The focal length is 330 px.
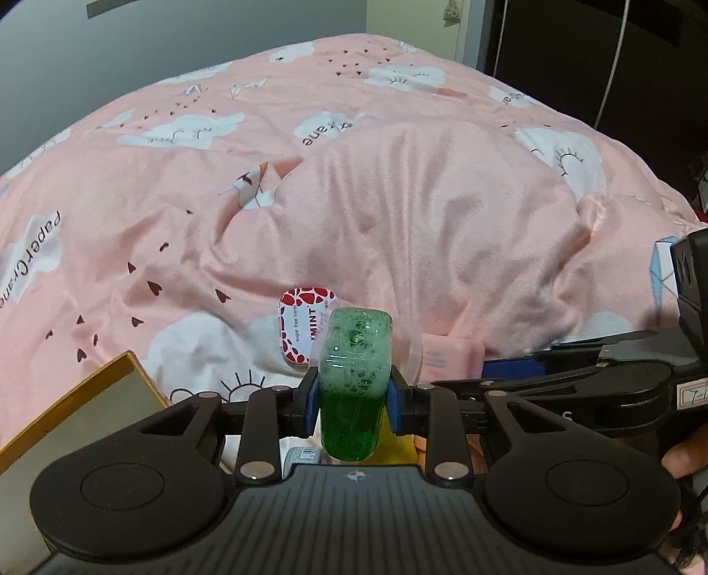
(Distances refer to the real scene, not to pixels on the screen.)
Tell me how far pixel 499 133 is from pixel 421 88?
47.8 centimetres

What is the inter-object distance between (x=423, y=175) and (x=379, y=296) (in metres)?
0.10

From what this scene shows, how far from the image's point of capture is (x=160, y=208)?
1.055 ft

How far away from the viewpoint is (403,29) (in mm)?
1698

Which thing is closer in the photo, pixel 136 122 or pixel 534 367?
pixel 534 367

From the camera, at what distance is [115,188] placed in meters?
0.33

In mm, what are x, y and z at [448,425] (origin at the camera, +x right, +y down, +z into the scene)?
(24, 34, 78)

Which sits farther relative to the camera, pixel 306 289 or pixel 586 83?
pixel 586 83

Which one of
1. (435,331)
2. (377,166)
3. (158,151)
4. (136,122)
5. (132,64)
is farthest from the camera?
(132,64)

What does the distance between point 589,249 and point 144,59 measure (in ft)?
6.50

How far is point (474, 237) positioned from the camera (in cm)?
22.4

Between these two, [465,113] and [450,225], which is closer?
[450,225]

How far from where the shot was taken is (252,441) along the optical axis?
0.07m

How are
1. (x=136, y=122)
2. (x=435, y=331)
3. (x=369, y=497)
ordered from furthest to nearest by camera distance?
(x=136, y=122), (x=435, y=331), (x=369, y=497)

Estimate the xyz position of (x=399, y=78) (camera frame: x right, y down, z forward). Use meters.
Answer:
(0.106, -0.511, 0.663)

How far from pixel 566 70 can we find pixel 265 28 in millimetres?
1743

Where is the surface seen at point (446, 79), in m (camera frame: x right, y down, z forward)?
(0.225, -0.526, 0.666)

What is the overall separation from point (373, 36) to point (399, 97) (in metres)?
0.47

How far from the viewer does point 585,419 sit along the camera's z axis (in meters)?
0.10

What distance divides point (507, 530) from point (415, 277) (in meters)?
0.20

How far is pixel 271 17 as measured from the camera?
1.44 m

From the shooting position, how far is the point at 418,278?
23.5 centimetres

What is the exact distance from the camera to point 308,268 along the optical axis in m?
0.26
